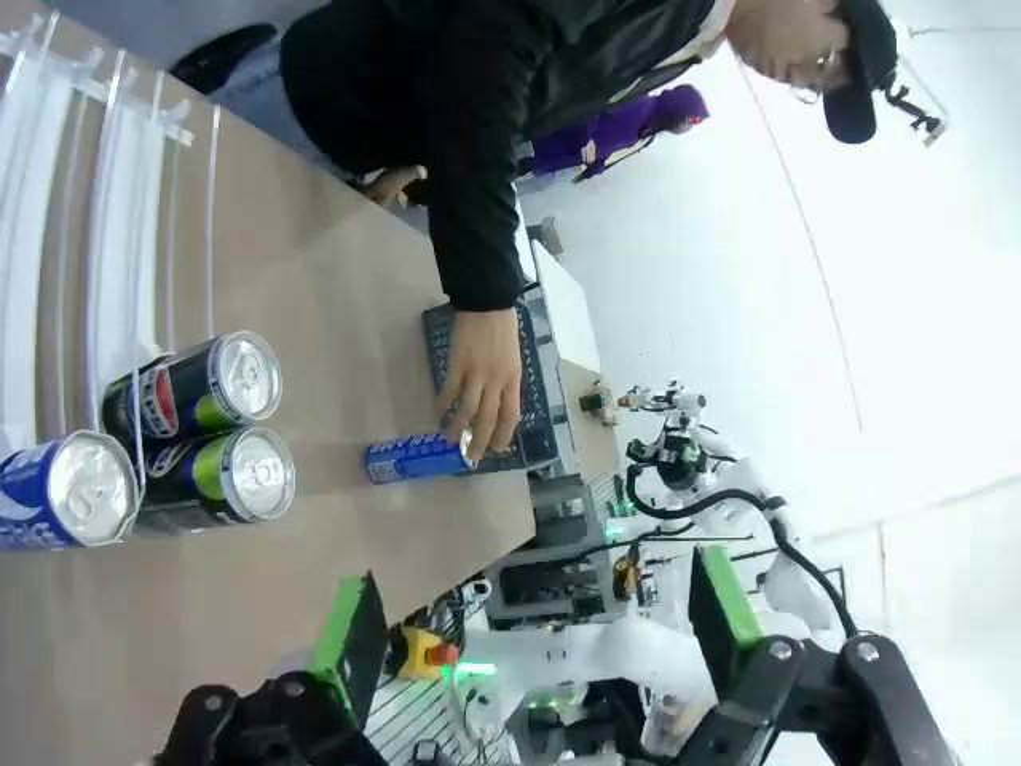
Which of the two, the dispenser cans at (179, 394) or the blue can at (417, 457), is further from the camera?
The blue can sits farther back.

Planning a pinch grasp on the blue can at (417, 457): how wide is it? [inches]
That'd be about 2.0 inches.

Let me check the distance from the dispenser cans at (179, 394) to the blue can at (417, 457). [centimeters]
It's about 36.8 centimeters.

